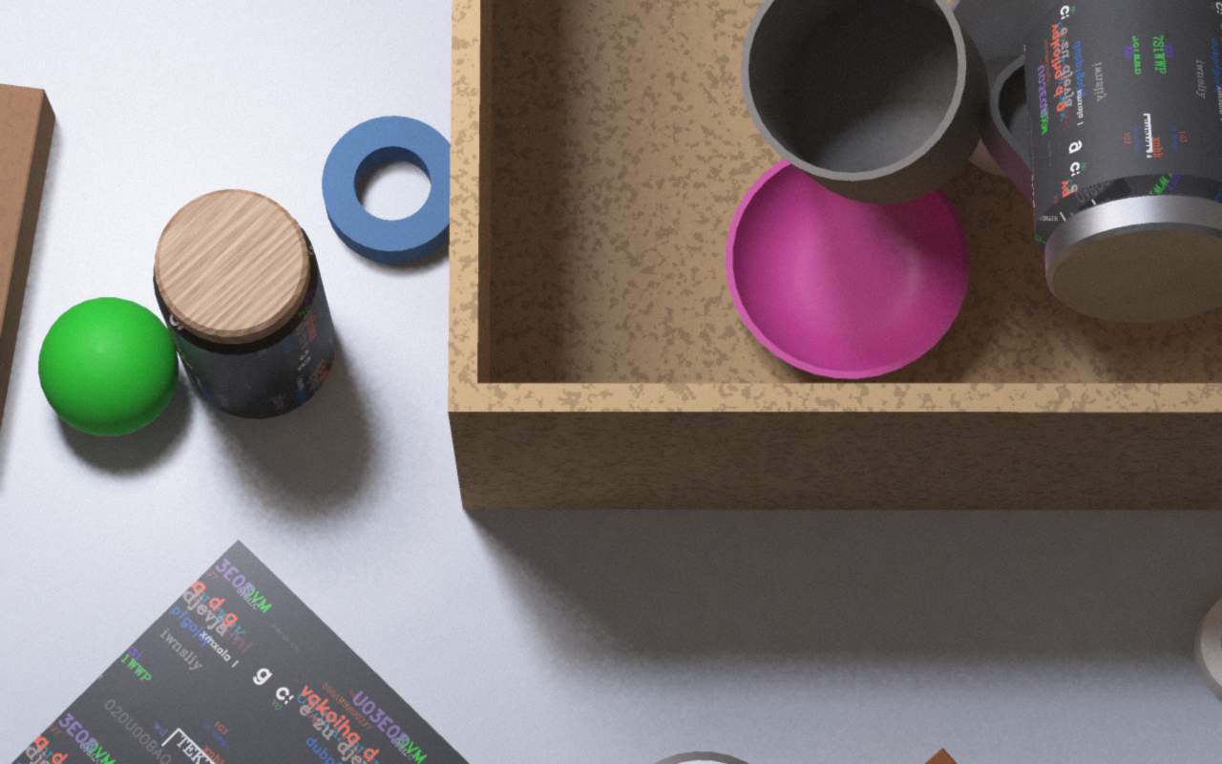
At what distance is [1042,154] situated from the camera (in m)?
1.43

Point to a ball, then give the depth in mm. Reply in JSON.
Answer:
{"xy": [108, 366], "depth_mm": 1536}

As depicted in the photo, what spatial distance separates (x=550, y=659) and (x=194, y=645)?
0.14 meters

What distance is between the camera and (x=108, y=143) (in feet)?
5.31

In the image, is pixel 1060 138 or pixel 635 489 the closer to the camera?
pixel 1060 138

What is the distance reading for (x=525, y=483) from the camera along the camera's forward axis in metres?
1.53

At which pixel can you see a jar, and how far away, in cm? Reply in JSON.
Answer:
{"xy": [244, 303], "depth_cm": 146.5}

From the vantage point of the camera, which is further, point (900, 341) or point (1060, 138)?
point (900, 341)

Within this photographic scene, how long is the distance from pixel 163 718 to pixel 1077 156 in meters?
0.43

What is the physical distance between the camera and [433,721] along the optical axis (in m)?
1.56

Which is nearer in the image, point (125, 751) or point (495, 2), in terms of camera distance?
point (125, 751)

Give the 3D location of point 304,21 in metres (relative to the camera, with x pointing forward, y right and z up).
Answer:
(1.631, -0.130, 0.153)

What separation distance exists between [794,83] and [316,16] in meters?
0.22

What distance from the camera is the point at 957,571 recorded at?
1.57m

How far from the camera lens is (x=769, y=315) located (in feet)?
5.21

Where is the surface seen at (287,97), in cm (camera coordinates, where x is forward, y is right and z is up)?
(162.3, -13.6, 12.0)

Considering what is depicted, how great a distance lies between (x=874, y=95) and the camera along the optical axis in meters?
1.54

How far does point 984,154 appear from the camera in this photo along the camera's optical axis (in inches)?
62.02

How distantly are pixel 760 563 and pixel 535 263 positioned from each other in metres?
0.16
